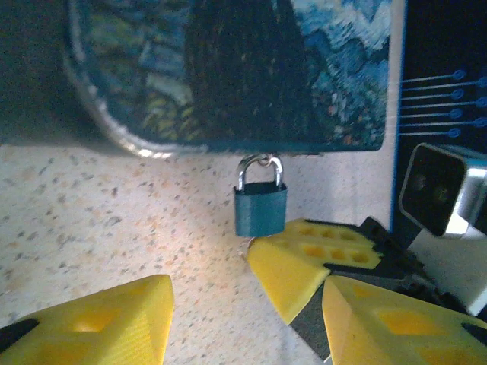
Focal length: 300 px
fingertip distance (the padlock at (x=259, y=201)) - 5 cm
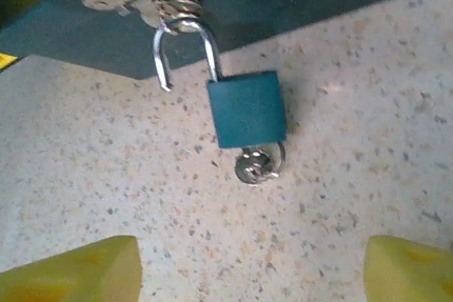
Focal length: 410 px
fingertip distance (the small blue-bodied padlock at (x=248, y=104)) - 6 cm
